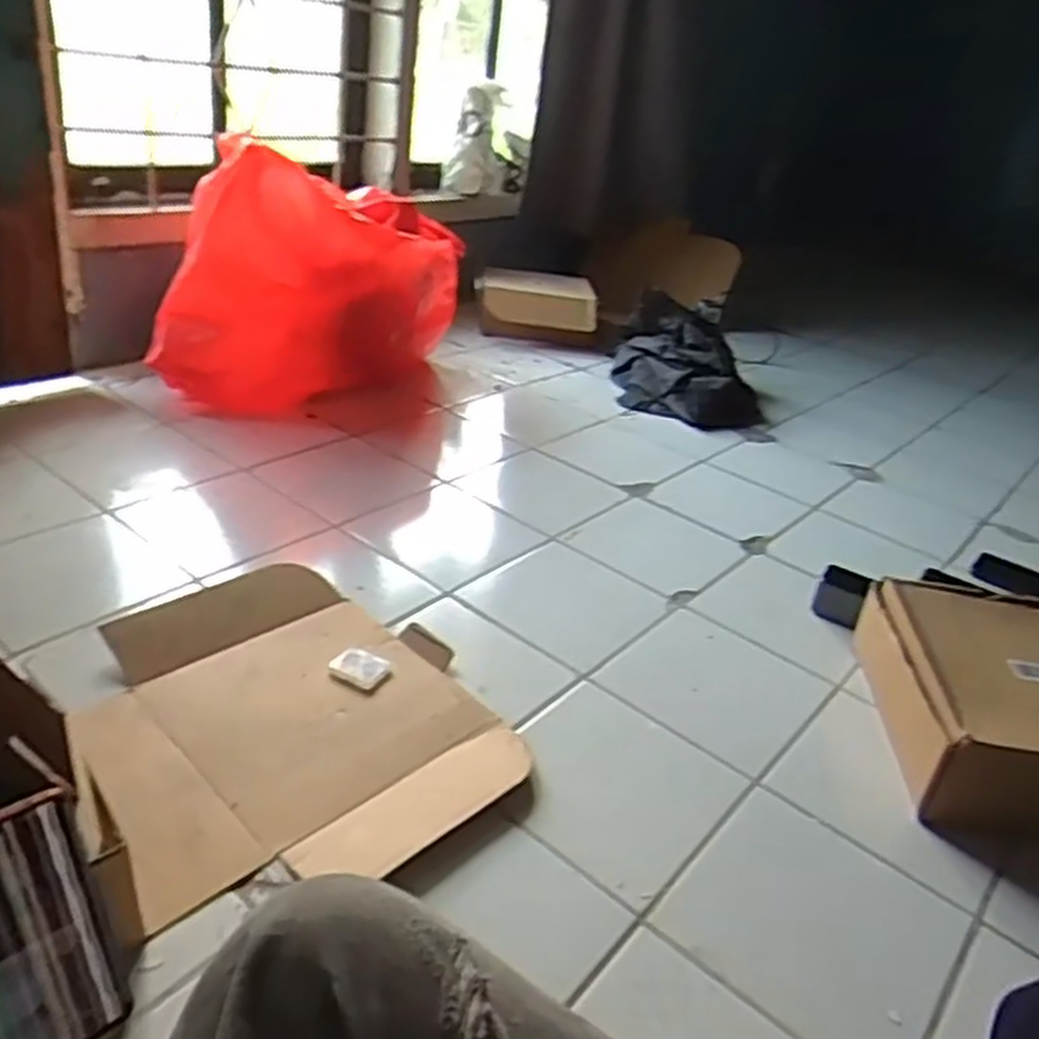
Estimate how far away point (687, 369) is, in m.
1.656
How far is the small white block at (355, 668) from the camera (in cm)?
87.0
